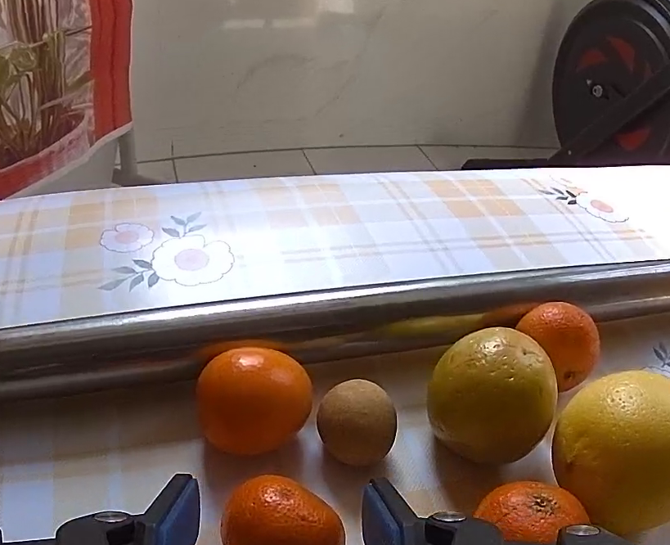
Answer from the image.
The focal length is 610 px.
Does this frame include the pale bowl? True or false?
false
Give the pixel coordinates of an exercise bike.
x=658, y=61
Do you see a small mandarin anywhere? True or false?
true
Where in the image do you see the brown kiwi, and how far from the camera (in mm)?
x=357, y=421, 196 millimeters
